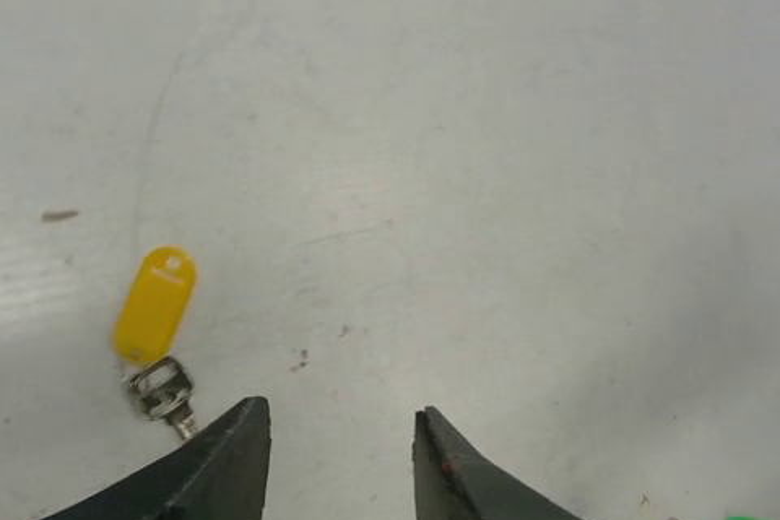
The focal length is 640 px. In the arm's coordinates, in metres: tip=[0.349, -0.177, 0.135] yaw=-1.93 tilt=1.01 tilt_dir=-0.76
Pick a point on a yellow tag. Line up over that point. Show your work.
Yellow tag: pixel (160, 293)
Going straight down, the gripper lands at: (186, 385)
Gap right in the image ≈ -0.011 m
Gap up in the image ≈ 0.036 m
Image right, in the arm's axes = (cos(yaw), sin(yaw)) = (cos(-1.93), sin(-1.93)) = (-0.352, -0.936)
Image up, in the arm's axes = (-sin(yaw), cos(yaw)) = (0.936, -0.352)
Move = gap right × image right + gap up × image up = -0.011 × (-0.352, -0.936) + 0.036 × (0.936, -0.352) = (0.038, -0.002) m
Goal = tip + move = (0.349, -0.177) + (0.038, -0.002) = (0.387, -0.179) m
Distance to move = √(0.038² + (-0.002)²) = 0.038 m
Lined up already (within 0.02 m)? 0.038 ≥ 0.02, so no
